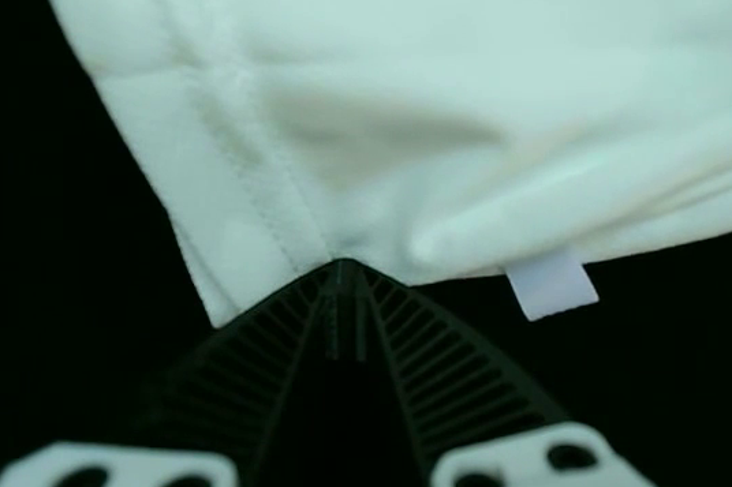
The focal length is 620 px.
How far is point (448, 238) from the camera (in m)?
0.140
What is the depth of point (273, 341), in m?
0.102
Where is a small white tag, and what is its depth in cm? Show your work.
Pixel: (551, 284)
Endpoints: (516, 294), (586, 273)
Apparent size = sqrt((586 - 516)^2 + (294 - 273)^2) = 73 px
Real size: about 1.7 cm
Distance from the camera = focal length * real size / apparent size = 620 * 1.7 / 73 = 14.4 cm
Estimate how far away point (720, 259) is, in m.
0.138
